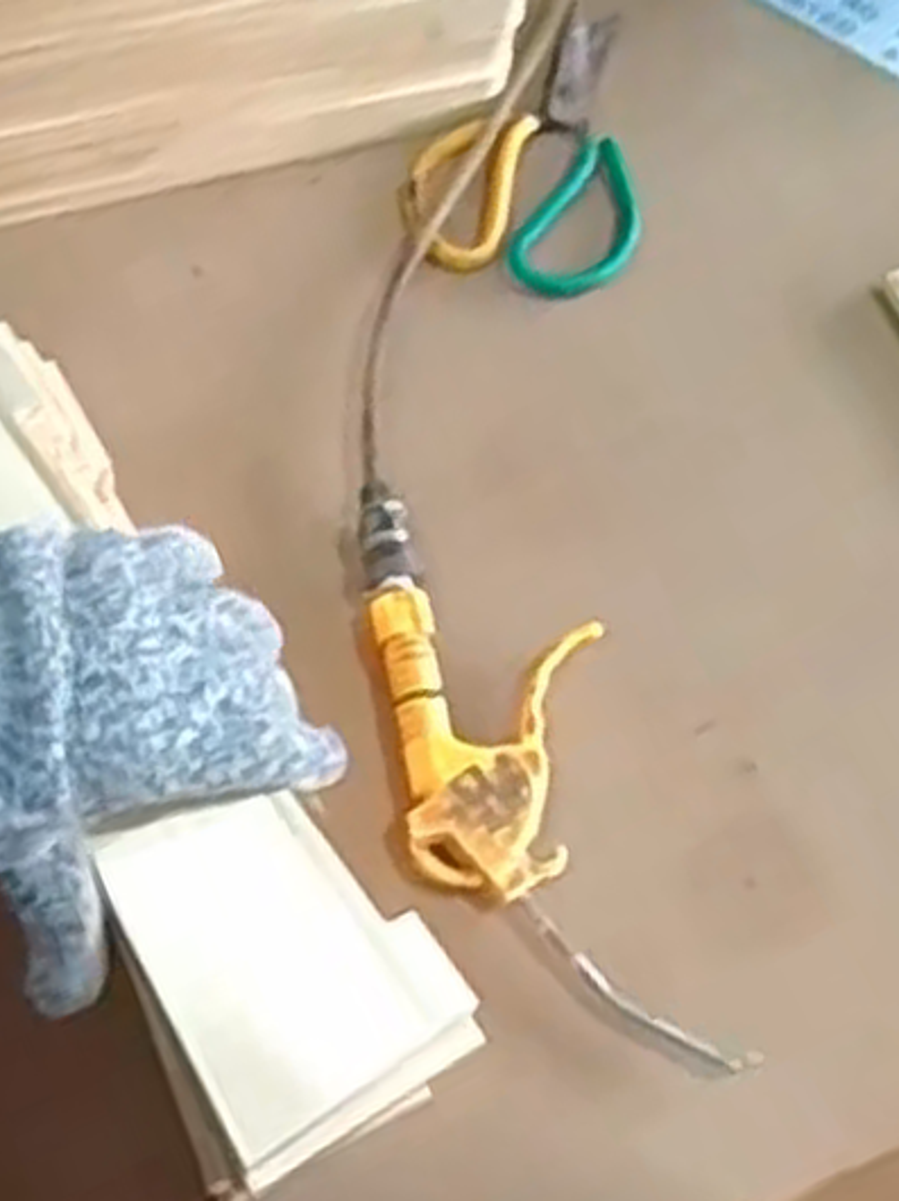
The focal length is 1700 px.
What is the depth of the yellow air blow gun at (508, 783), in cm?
68.8
